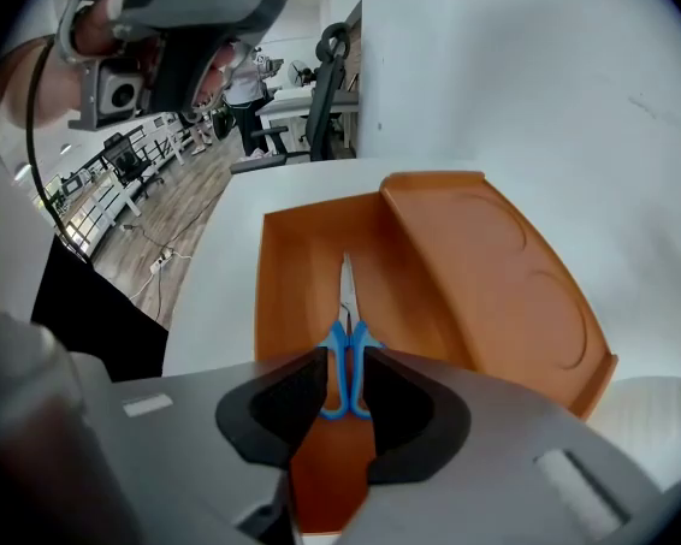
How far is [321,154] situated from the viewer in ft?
2.544

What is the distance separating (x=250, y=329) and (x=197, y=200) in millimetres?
2281

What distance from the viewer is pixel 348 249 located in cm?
21.0

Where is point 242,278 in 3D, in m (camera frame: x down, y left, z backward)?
(0.008, 0.116, -0.202)

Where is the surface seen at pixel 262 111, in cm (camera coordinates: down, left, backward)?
(-106.3, 53.6, -90.3)

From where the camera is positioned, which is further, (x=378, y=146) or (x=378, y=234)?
(x=378, y=146)

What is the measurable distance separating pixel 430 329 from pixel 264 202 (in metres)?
0.295

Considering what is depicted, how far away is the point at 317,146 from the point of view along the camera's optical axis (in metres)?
0.718

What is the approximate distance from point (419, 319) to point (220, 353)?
198 mm

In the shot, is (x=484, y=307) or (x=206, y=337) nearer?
(x=484, y=307)

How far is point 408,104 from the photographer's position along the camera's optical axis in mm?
450

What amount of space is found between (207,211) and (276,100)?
120.3 cm

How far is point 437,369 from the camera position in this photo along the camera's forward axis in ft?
0.225

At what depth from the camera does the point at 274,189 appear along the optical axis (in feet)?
0.966

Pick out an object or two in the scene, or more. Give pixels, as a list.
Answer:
- blue handles [357,372]

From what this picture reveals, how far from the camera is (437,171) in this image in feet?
0.530

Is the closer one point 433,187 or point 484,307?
point 484,307

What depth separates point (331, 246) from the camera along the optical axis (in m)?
0.214
